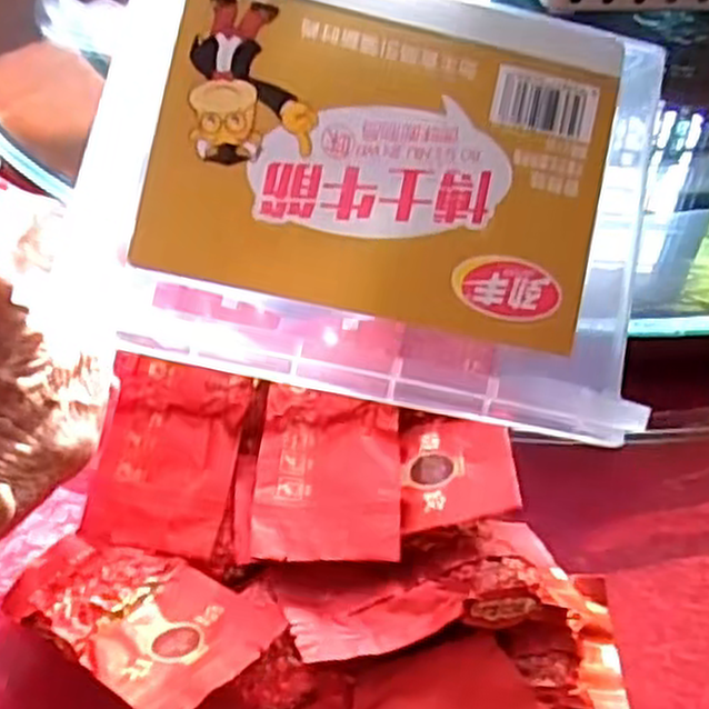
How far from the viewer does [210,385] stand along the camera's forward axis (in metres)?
0.369

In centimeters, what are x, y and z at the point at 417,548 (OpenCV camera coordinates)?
(2.4, 7.5, 33.9)

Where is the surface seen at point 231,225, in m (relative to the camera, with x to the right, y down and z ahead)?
(-0.036, -0.038, 0.259)

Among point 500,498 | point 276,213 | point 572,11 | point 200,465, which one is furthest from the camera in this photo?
point 572,11

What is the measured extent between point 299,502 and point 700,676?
0.550 feet

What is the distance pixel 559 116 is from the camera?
271mm

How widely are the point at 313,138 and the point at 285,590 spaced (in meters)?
0.167

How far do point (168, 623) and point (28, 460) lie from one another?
9.0 cm

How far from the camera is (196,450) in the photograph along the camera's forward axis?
14.42 inches

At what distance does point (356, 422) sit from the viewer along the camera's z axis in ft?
1.170

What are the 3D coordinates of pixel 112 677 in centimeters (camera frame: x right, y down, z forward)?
(-8.4, 11.2, 30.0)

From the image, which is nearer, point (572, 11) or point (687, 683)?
point (687, 683)

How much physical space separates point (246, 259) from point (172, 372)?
12.2cm

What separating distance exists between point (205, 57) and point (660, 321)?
253mm

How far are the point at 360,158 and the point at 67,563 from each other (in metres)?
0.210

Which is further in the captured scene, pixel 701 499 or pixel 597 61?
pixel 701 499

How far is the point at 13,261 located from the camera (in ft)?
0.946

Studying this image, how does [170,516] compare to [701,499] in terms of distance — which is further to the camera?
[701,499]

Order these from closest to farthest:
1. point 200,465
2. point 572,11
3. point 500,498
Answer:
point 500,498 < point 200,465 < point 572,11

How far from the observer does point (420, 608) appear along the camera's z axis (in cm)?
31.8

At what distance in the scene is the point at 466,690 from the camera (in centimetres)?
31.4

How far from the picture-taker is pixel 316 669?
1.001ft

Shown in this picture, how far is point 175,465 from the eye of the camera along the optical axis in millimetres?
365
